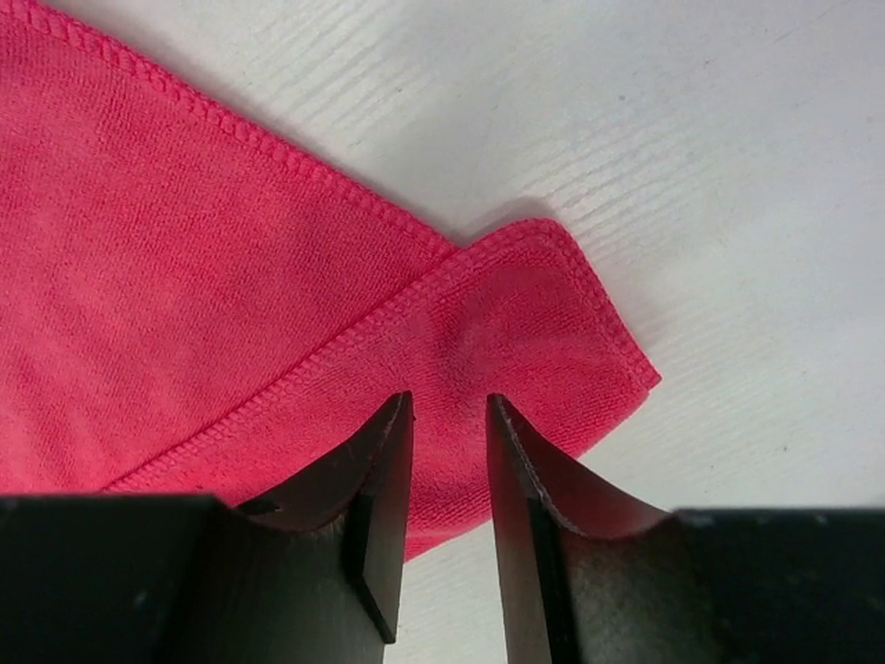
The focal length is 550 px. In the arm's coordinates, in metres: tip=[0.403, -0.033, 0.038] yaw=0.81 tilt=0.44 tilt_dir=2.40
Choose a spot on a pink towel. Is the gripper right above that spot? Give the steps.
Pink towel: pixel (216, 303)
Where the gripper would land: (449, 365)
Gap right in the image ≈ -0.070 m
Gap up in the image ≈ 0.020 m
Image right, in the arm's axes = (cos(yaw), sin(yaw)) = (cos(0.81), sin(0.81)) = (0.689, 0.724)
Image up, in the arm's axes = (-sin(yaw), cos(yaw)) = (-0.724, 0.689)
Move = gap right × image right + gap up × image up = -0.070 × (0.689, 0.724) + 0.020 × (-0.724, 0.689) = (-0.063, -0.037) m
Goal = tip + move = (0.403, -0.033) + (-0.063, -0.037) = (0.340, -0.070) m
Distance to move = √((-0.063)² + (-0.037)²) = 0.073 m
Lined up (within 0.02 m)? 0.073 ≥ 0.02, so no
